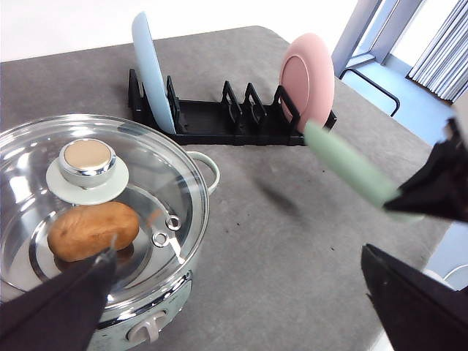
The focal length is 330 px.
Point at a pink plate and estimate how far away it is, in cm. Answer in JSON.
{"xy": [306, 76], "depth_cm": 61.8}
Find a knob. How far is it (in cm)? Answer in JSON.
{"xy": [147, 329], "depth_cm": 30.6}
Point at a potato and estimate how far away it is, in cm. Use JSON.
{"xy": [85, 229], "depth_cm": 35.6}
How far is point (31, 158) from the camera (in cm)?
37.2
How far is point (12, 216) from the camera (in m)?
0.373
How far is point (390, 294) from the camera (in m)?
0.089
